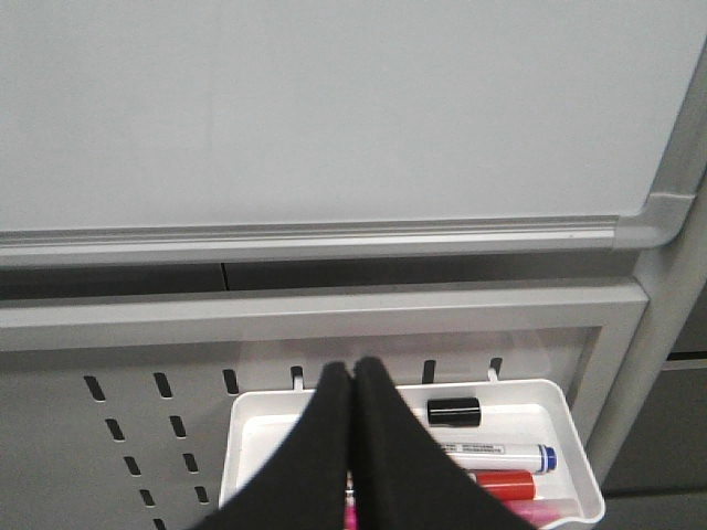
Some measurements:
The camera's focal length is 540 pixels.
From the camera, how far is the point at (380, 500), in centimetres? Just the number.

6.8

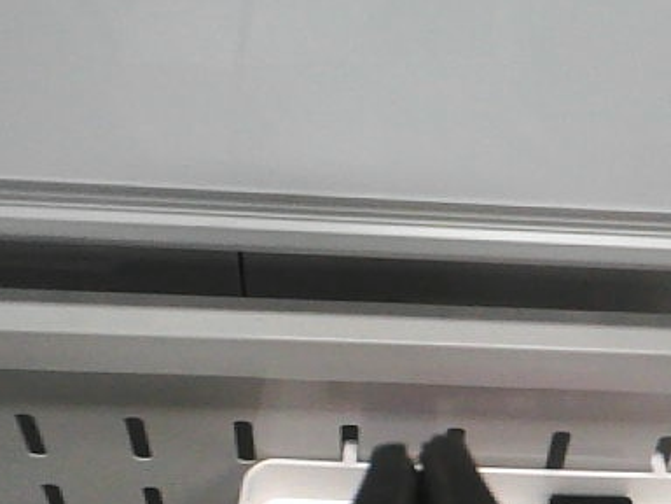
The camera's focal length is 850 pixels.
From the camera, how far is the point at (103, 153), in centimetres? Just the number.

27.3

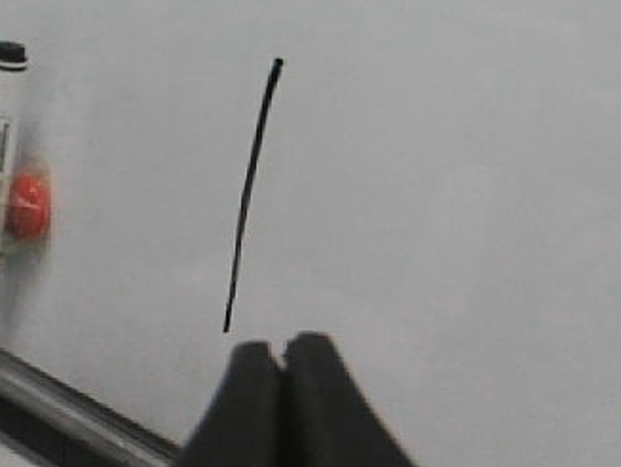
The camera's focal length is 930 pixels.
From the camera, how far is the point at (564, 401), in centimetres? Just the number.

28.6

